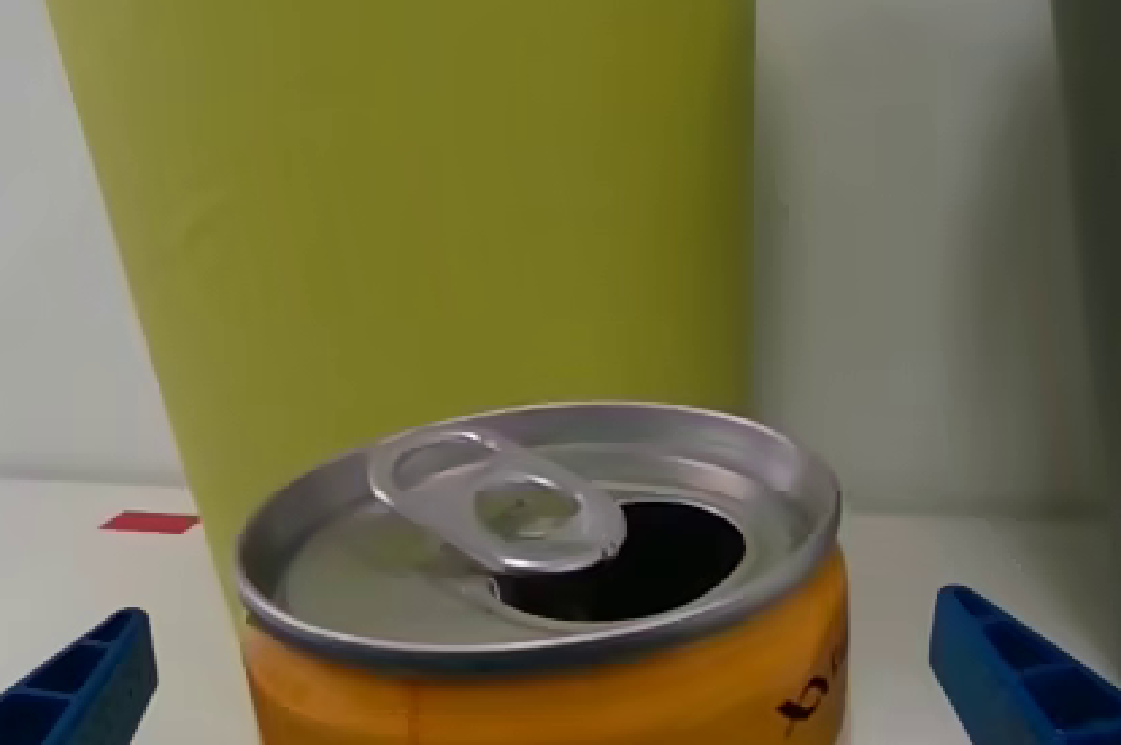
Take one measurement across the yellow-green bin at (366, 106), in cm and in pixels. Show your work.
Actual span ≈ 16.5 cm
Edges: (113, 216), (752, 8)
Apparent span = √((752 - 113)² + (216 - 8)²) = 672 px
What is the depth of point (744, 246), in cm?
28.9
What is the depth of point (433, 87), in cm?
21.5
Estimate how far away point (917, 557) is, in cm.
36.3
